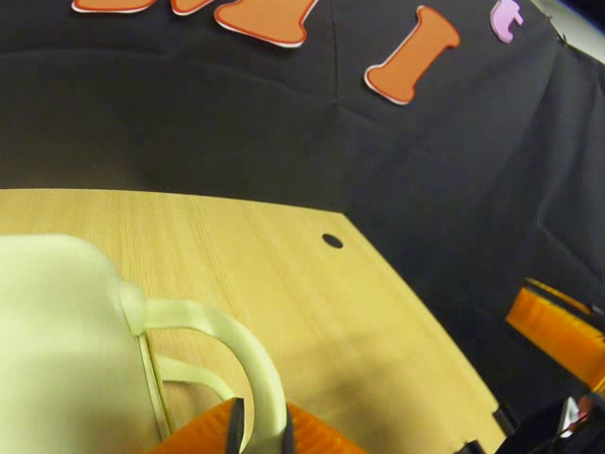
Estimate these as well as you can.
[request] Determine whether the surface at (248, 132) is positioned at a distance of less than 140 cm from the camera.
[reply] Yes
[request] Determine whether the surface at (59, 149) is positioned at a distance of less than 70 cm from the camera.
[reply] Yes
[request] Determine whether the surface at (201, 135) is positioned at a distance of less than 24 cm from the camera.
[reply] No
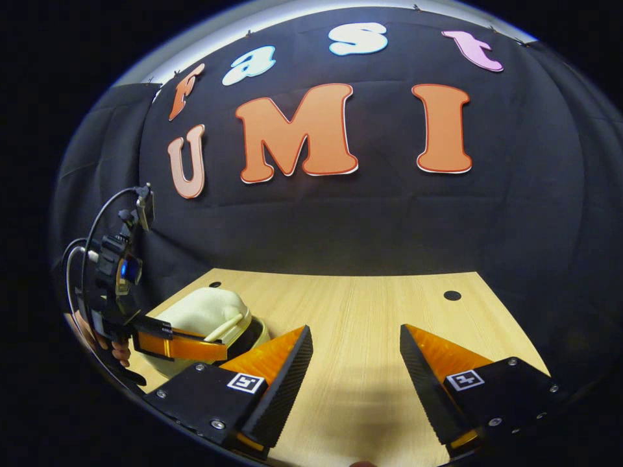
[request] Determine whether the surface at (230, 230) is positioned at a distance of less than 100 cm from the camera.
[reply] Yes
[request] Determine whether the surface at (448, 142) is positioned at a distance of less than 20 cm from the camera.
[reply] No
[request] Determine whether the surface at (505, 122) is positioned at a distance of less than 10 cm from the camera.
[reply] No
